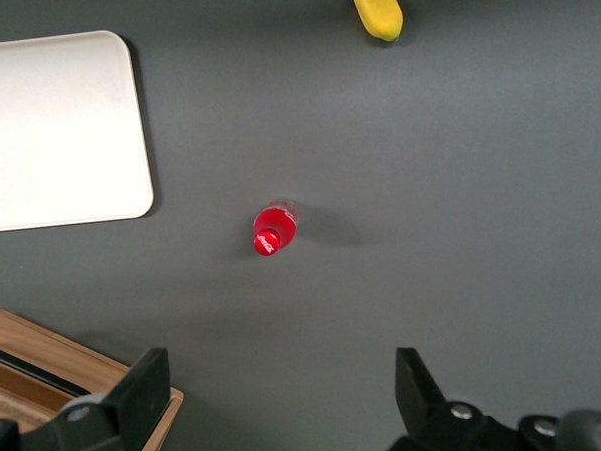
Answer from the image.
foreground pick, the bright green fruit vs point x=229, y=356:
No bright green fruit in view
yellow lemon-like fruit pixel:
x=378, y=9
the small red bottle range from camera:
43.2 centimeters
